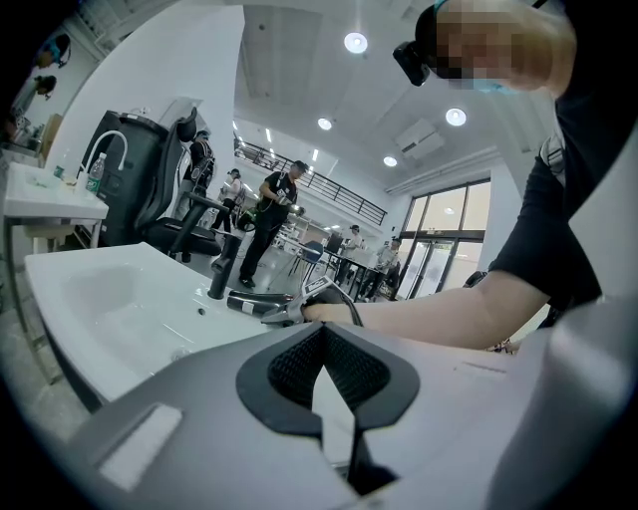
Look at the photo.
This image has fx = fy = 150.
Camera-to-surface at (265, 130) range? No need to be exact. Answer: 4.8 m
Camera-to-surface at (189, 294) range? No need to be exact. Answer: 0.3 m
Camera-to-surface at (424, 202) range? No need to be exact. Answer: 5.0 m
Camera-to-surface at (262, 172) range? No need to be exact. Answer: 5.3 m
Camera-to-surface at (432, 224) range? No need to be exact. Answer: 4.4 m
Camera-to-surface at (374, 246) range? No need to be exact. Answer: 6.0 m
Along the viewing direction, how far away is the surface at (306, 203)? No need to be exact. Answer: 5.7 m
